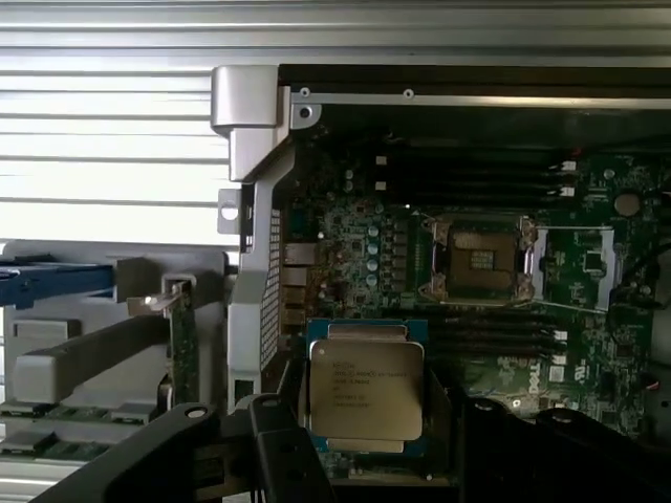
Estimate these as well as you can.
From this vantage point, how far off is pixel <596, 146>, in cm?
32.1 cm.
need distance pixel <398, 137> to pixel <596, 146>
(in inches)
6.1 in.
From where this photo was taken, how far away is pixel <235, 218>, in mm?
224 mm.
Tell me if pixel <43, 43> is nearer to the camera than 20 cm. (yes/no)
No.
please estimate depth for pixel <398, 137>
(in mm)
332 mm.
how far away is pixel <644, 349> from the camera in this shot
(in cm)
34.6 cm.
